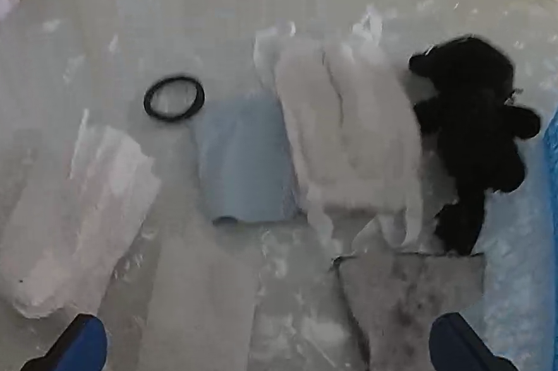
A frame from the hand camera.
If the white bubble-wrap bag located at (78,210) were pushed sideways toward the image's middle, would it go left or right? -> right
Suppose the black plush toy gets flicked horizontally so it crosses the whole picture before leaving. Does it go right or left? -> left
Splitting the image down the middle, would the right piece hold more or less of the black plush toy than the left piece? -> more
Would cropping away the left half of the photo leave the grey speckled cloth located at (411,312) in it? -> yes
